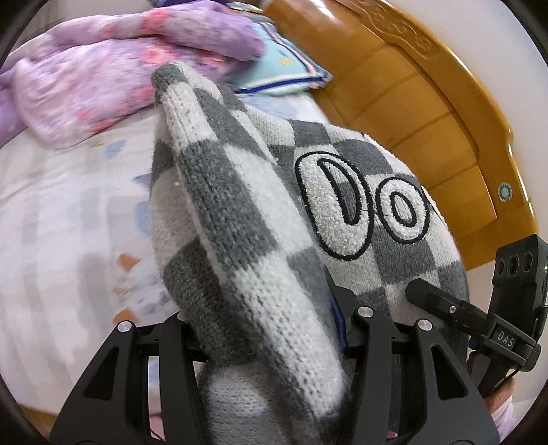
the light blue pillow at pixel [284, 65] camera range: 67.7 cm
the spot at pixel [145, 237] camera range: 38.0 cm
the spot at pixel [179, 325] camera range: 7.0 cm
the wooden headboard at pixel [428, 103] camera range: 43.7 cm
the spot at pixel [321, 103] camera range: 79.1 cm
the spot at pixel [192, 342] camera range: 6.7 cm
